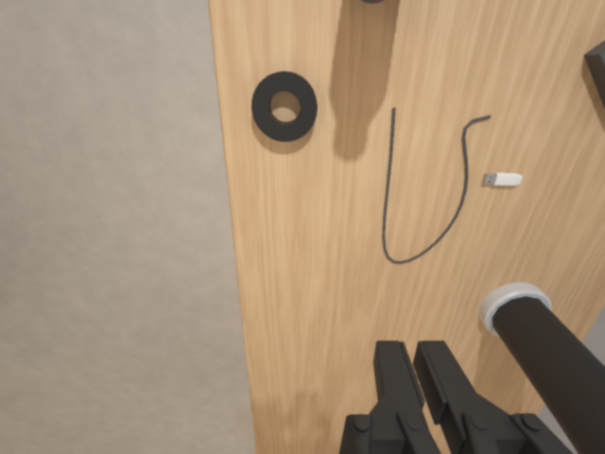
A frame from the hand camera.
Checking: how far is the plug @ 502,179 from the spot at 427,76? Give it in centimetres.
14.9 centimetres
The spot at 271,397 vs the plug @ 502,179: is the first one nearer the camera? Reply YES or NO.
NO
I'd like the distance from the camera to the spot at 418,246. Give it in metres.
0.412 metres
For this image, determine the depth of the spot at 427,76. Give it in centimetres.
31.7 centimetres
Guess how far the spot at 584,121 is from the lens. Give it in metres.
0.335 metres
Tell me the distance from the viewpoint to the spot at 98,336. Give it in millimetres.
1383 millimetres
